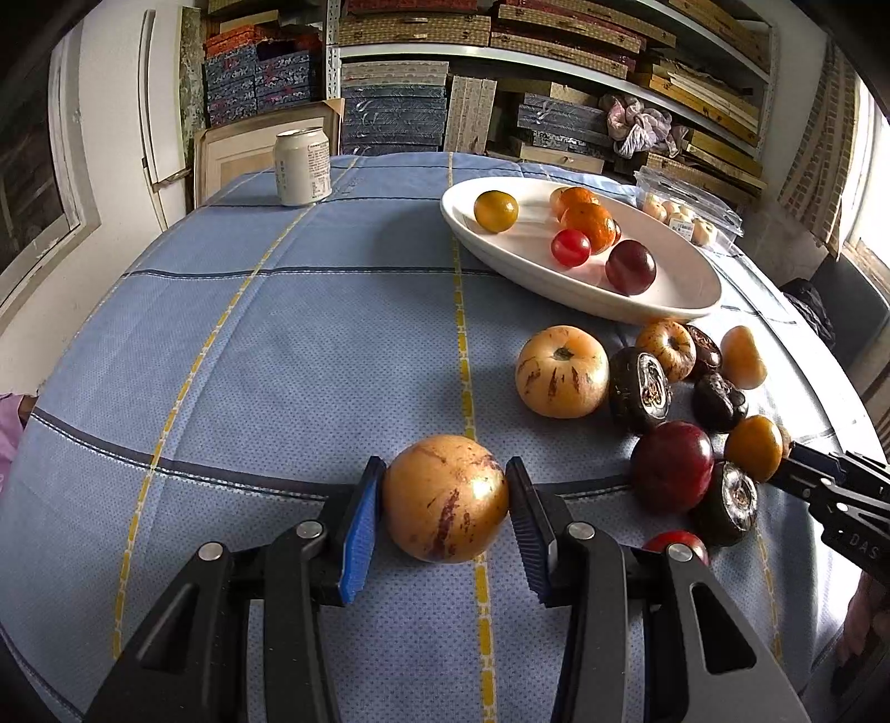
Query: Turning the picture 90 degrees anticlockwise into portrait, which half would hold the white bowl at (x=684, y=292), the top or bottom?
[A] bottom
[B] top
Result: B
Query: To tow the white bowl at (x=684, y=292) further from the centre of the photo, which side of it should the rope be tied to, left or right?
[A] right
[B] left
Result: A
